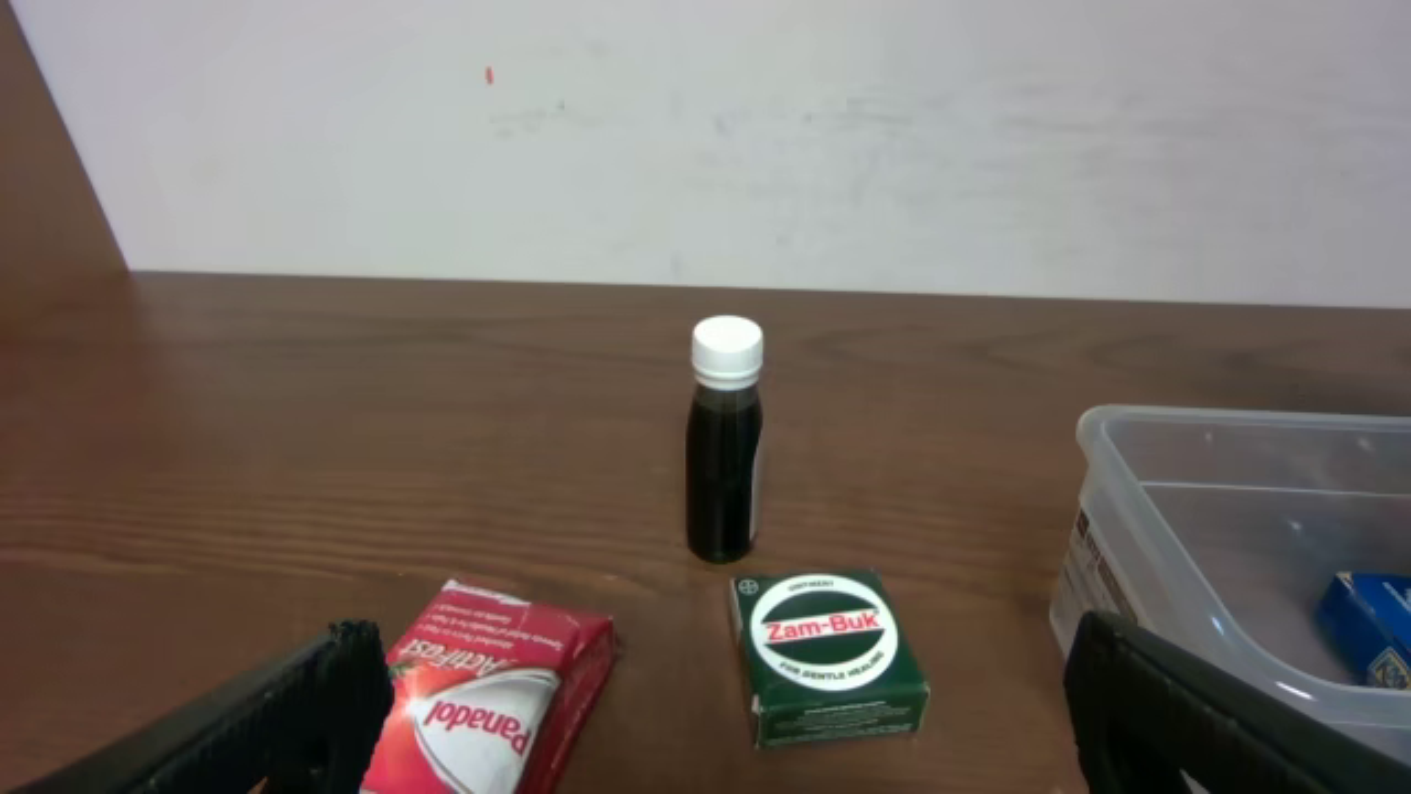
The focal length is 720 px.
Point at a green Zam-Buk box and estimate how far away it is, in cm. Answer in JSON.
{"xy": [834, 676], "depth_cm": 26.0}
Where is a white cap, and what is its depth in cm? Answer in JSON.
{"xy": [728, 338], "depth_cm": 29.1}
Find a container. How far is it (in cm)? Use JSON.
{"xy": [1246, 503], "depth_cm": 28.5}
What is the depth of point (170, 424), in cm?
43.8
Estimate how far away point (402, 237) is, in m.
0.618
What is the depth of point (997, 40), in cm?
50.6
